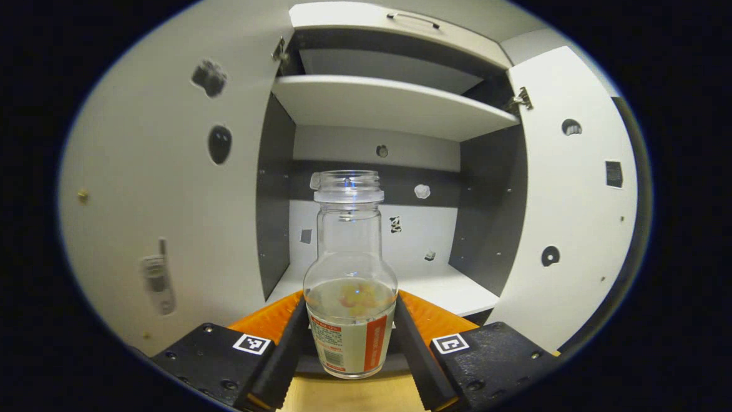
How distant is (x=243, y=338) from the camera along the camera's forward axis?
2.46 inches

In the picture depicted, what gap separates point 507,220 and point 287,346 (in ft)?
1.45

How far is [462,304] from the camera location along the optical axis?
33.0 cm

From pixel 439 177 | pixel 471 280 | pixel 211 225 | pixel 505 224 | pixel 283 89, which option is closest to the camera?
pixel 211 225

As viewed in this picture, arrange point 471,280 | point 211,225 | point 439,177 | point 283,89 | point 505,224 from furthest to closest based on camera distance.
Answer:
point 439,177 > point 471,280 > point 505,224 > point 283,89 > point 211,225

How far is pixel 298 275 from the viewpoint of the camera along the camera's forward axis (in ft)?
1.46

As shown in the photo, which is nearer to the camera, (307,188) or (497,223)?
(497,223)

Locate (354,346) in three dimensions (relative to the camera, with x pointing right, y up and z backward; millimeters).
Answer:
(-6, -107, -102)

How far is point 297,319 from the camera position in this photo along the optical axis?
0.331ft

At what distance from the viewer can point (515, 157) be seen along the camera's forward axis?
32.4 cm

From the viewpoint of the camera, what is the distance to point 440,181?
54.6 cm

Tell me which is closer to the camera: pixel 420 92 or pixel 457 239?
pixel 420 92

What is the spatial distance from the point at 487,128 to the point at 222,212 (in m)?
0.54

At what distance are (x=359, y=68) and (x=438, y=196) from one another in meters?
0.46

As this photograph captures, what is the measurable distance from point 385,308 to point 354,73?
583mm

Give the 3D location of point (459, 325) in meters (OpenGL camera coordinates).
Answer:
(0.057, -0.079, -0.088)

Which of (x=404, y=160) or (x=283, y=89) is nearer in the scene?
(x=283, y=89)

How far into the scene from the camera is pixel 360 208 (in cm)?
10.7

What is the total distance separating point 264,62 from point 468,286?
2.099 ft

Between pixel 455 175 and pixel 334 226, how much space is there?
1.765 feet

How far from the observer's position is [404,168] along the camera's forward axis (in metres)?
0.53

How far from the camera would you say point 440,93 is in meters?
0.28

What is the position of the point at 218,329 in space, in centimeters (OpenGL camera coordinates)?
(-7.4, -7.4, -6.2)
